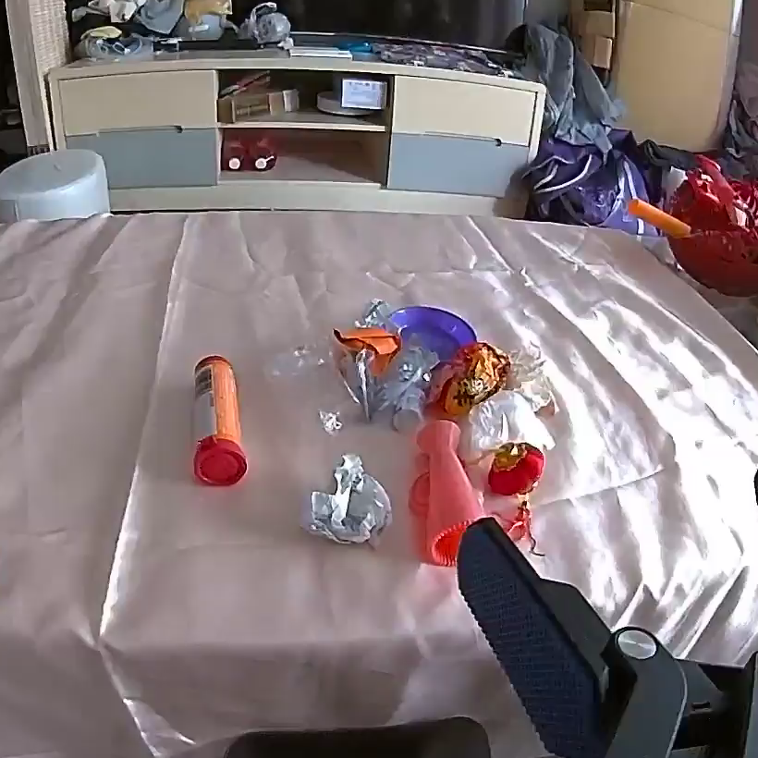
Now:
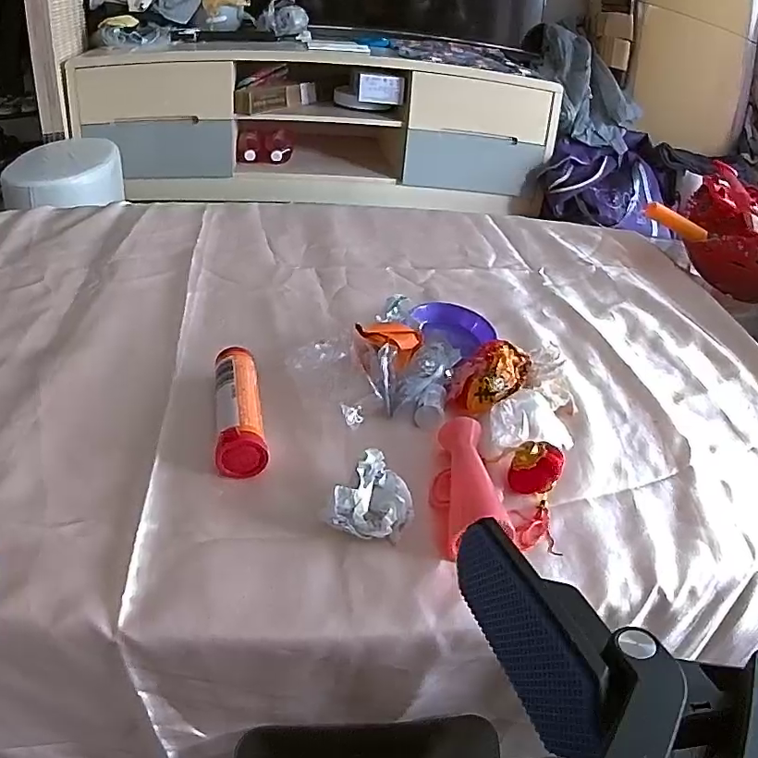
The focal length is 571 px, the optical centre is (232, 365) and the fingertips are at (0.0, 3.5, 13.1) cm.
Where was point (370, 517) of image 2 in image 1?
[348, 522]
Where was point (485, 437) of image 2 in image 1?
[465, 440]
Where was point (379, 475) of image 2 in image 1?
[357, 480]
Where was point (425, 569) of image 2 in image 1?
[405, 573]
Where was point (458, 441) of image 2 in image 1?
[437, 444]
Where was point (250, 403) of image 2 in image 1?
[229, 411]
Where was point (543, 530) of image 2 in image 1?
[524, 531]
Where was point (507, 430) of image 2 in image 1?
[487, 432]
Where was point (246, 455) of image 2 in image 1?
[223, 463]
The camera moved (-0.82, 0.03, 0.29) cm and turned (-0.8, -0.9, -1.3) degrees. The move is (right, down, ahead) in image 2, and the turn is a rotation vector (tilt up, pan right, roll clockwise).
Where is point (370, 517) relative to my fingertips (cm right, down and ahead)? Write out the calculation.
Same point in image 1: (348, 522)
Lens distortion: small
Without the rotation = (348, 522) rotated by (0.8, 0.9, 1.3) degrees = (353, 517)
Shift in x = 353 − 370 = -17 px
Pixels from centre = 353 − 232 = 121 px
Depth = (focal length × move right − pixels from centre × move ahead) / shift = (571 × (-0.82) − 121 × 0.29) / (-17) = (-468.22 − 35.09) / (-17) = -503.31 / (-17) = 29.6 cm
Right of the camera ≈ 7.5 cm
Down from the camera ≈ 8.2 cm
Offset = (right, down, depth) − fingertips = (7.5, 8.2, 29.6) − (0.0, 3.5, 13.1) = (7.5, 4.7, 16.5) cm
Between the fingers? no
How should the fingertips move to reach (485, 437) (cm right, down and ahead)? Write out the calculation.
Same point in image 1: (465, 440)
Lens distortion: too large to triangulate
Estimated depth ≈ 32.9 cm
Right of the camera ≈ 15.8 cm
Down from the camera ≈ 4.5 cm
Offset = (right, down, depth) − fingertips = (15.8, 4.5, 32.9) − (0.0, 3.5, 13.1) = (15.8, 1.0, 19.8) cm
Between the fingers? no
